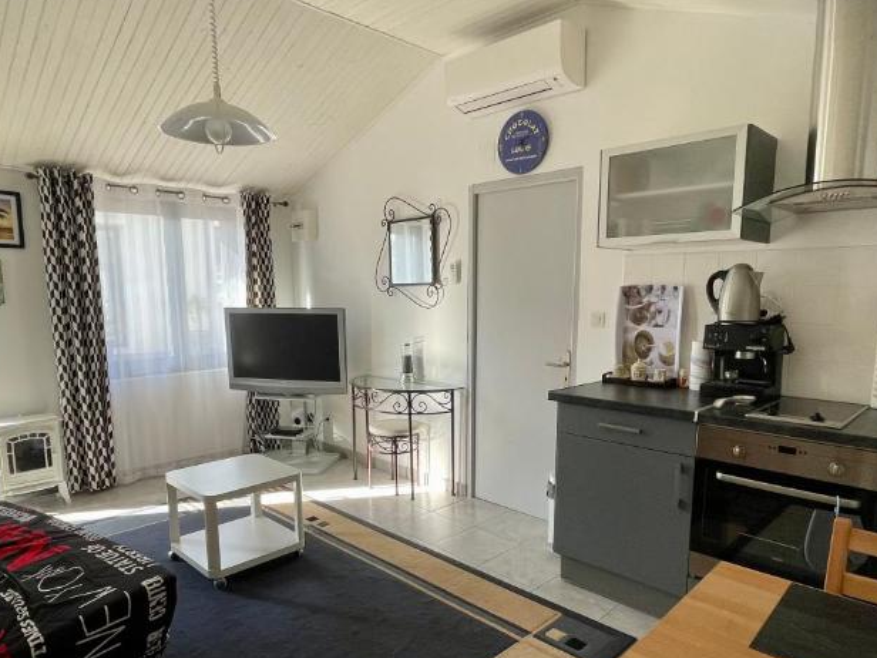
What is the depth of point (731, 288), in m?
2.346
